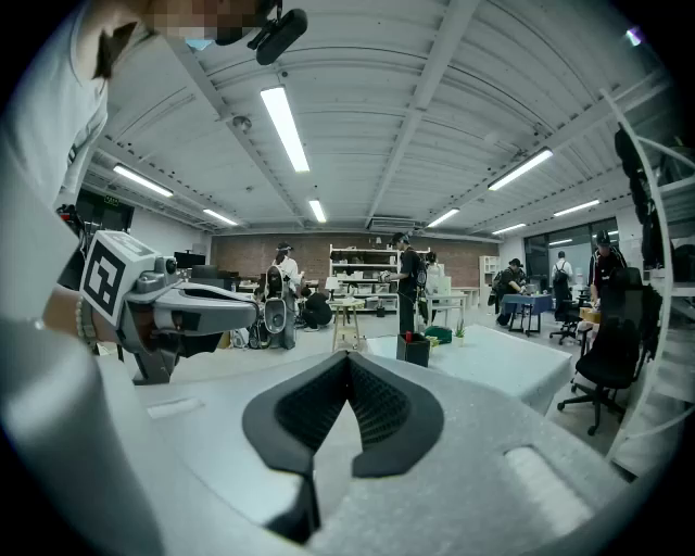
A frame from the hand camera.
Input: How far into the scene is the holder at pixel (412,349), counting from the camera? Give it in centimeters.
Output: 47
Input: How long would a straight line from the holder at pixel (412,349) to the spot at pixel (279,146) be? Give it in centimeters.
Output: 265
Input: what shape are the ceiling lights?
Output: They are long, thin rectangles.
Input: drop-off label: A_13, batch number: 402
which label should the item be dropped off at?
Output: It should go to A_13.
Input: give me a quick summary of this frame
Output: A wide fisheye view of a workshop-like room with gripper jaws in front, a white table, and several people standing or working around tables and shelves.
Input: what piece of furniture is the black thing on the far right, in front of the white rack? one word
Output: Chair.
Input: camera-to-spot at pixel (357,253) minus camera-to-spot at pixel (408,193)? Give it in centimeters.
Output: 143
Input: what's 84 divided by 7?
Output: It's 12.
